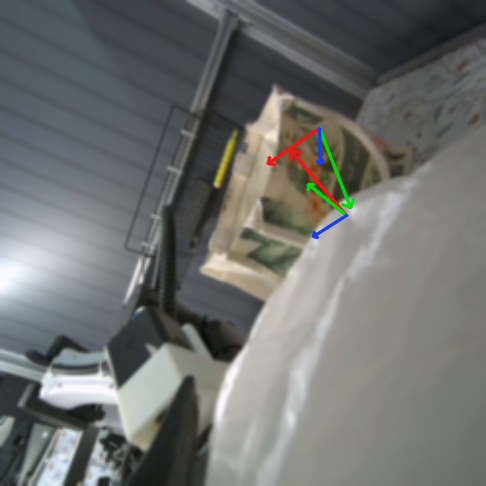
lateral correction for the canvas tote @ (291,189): Right
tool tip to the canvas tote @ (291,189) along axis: 24.6cm
